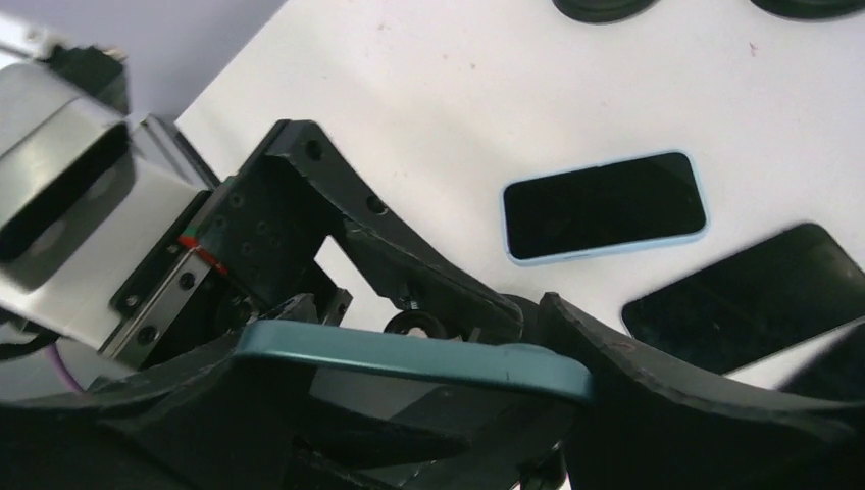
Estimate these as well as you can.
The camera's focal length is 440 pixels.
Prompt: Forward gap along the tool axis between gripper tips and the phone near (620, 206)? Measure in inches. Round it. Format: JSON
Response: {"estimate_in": 7}

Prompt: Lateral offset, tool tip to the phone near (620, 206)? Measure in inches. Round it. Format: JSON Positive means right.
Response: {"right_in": 6}

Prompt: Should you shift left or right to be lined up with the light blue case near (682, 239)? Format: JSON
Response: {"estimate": "right"}

